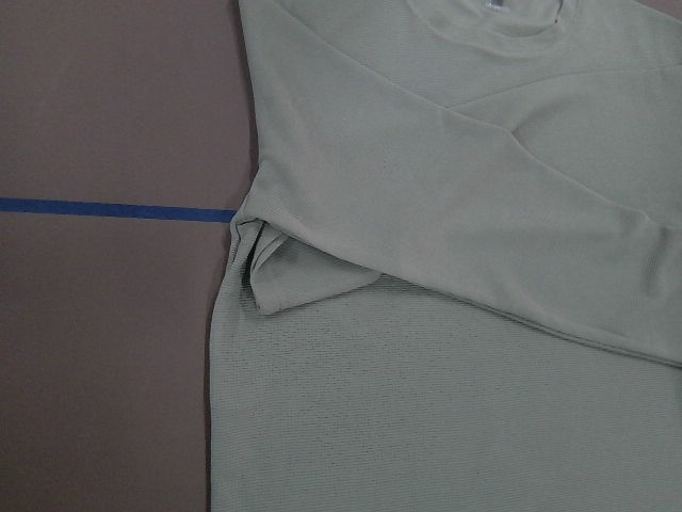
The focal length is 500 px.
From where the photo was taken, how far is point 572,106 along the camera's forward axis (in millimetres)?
476

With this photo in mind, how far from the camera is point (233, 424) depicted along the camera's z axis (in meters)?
0.341

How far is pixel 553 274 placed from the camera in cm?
42.3

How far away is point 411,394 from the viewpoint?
373 millimetres

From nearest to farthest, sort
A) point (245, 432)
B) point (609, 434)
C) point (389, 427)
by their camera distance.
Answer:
point (245, 432) → point (389, 427) → point (609, 434)

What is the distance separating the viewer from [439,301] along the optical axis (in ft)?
1.298

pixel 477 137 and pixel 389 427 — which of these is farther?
pixel 477 137

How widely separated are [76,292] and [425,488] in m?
0.283

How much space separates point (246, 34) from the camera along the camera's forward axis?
1.367 feet

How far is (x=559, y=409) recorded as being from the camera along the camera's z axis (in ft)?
1.296

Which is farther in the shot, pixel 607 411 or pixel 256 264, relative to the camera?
pixel 607 411

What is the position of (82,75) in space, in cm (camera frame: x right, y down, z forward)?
(-19.8, -14.1, 37.9)

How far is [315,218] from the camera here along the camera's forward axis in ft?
1.271

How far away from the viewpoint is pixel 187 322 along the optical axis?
13.86 inches

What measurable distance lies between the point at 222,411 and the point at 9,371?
139mm

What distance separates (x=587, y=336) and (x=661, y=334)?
0.077 meters

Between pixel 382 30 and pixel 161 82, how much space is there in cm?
20.0

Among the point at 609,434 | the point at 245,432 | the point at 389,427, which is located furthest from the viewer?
the point at 609,434

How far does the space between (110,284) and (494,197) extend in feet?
1.031

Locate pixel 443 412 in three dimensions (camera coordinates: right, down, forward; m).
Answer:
(0.077, 0.116, 0.375)

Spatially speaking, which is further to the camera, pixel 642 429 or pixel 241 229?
pixel 642 429

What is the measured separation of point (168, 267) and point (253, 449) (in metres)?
0.142

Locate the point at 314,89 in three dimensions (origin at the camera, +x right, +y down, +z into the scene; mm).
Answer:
(-23, -144, 419)
